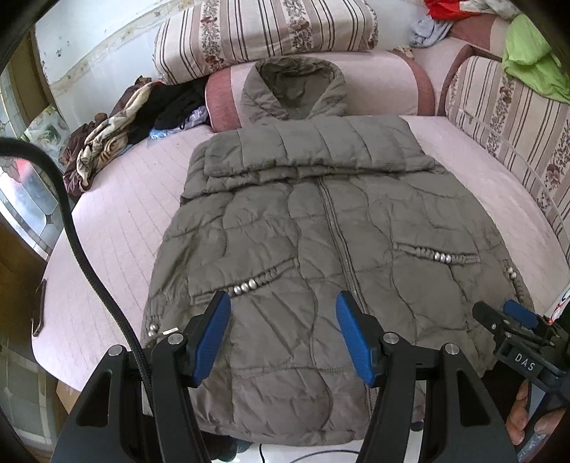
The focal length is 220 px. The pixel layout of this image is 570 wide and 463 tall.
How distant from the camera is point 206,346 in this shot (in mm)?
75

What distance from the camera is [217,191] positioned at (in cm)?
36.0

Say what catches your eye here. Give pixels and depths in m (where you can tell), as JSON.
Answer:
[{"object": "black cable", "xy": [76, 243]}, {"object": "green garment", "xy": [534, 67]}, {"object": "pink quilted bed", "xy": [118, 221], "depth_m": 0.403}, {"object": "pink bolster", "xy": [388, 82], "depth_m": 0.530}, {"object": "large olive-grey quilted hooded coat", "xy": [320, 242], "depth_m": 0.265}]

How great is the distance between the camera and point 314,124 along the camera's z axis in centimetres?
39.5

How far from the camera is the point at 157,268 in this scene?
0.27m

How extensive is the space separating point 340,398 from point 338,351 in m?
0.05

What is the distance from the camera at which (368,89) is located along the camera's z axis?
0.55 m

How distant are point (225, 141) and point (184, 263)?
23.7 cm

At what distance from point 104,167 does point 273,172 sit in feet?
2.40

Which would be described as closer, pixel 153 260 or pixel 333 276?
pixel 333 276

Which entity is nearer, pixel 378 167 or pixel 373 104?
pixel 378 167

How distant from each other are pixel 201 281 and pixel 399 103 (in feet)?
2.59

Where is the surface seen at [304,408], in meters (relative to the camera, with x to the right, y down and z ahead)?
(0.019, 0.154, 0.154)

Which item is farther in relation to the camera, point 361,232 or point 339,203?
point 339,203

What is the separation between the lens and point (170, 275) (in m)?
0.26

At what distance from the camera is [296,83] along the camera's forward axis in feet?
1.70

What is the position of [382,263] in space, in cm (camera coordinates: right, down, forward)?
(11.3, 2.8, 23.4)

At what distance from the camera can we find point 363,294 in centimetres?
21.7
